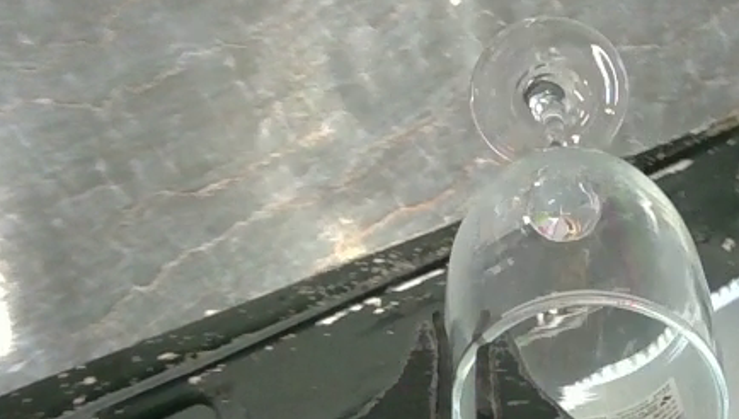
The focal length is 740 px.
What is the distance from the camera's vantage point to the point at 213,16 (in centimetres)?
37.0

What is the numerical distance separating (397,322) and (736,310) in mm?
300

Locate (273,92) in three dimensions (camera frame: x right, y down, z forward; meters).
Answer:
(-0.047, -0.059, 0.388)

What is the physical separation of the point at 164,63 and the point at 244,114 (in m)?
0.043

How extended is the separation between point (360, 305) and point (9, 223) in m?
0.178

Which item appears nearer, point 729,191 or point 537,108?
point 537,108

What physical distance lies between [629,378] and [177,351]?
0.305 m

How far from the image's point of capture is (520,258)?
13.3 cm

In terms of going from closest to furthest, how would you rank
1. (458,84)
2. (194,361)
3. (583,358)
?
(583,358)
(194,361)
(458,84)

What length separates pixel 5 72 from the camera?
34.3 centimetres

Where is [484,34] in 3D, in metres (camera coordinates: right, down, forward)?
(0.067, -0.101, 0.426)

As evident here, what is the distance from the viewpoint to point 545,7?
0.438m

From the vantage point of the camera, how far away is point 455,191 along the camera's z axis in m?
0.439

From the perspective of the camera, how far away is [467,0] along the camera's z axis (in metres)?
0.418

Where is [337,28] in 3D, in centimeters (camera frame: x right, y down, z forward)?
(-1.5, -9.4, 39.3)

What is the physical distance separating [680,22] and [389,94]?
220 mm

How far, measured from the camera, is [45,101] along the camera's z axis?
35.1 centimetres

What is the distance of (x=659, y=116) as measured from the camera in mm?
489

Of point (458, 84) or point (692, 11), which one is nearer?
point (458, 84)

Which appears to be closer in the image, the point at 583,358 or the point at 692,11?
the point at 583,358

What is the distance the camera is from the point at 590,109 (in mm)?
464

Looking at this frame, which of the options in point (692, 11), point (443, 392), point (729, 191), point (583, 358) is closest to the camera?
point (443, 392)

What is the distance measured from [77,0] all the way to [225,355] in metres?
0.185
